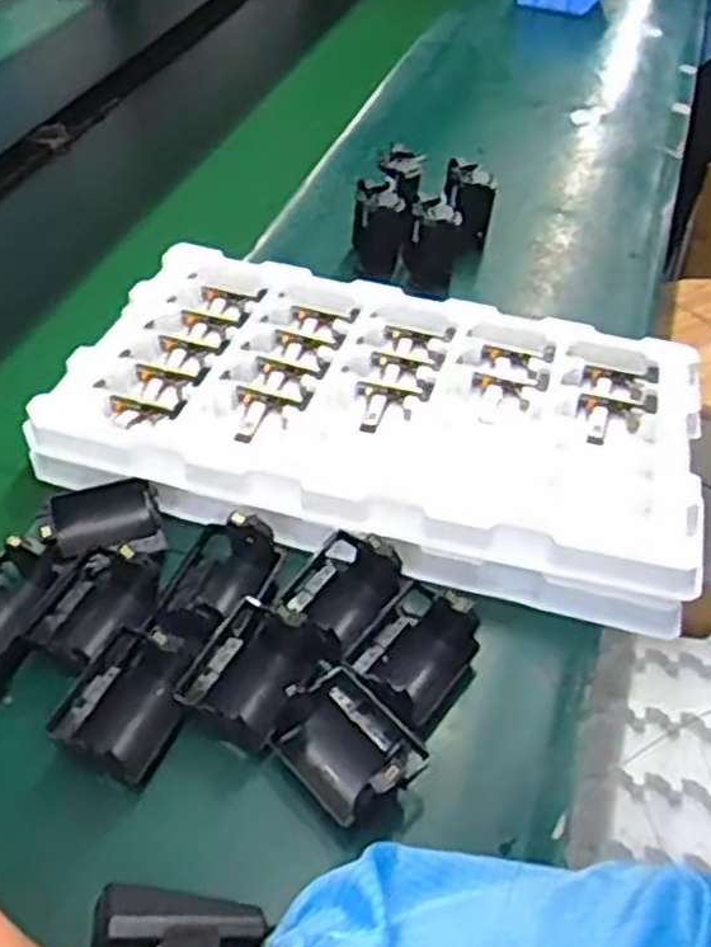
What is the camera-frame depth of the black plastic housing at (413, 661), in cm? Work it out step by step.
Edges: (470, 601), (380, 703)
Physical size across the view ~ 7.7 cm
Size in the image = sqrt((470 - 380)**2 + (703 - 601)**2) = 136 px
Focal length ~ 910 px
Distance from the camera = focal length * physical size / size in the image = 910 * 7.7 / 136 = 51.5 cm
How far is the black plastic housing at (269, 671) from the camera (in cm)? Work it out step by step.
Edges: (304, 615), (209, 733)
Physical size across the view ~ 8.3 cm
Size in the image = sqrt((304 - 209)**2 + (733 - 615)**2) = 151 px
Distance from the camera = focal length * physical size / size in the image = 910 * 8.3 / 151 = 50.0 cm
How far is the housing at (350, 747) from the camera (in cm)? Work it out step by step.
Edges: (300, 694), (389, 797)
Physical size across the view ~ 7.1 cm
Size in the image = sqrt((389 - 300)**2 + (797 - 694)**2) = 136 px
Distance from the camera = focal length * physical size / size in the image = 910 * 7.1 / 136 = 47.5 cm
